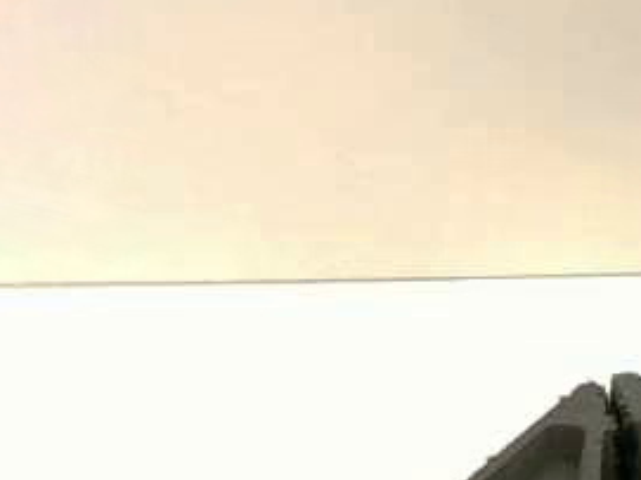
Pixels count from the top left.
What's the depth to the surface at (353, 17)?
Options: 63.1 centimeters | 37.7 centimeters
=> 63.1 centimeters
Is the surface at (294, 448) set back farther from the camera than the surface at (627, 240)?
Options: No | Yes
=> No
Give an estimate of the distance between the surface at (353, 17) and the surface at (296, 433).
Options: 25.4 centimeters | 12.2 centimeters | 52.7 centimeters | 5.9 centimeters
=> 25.4 centimeters
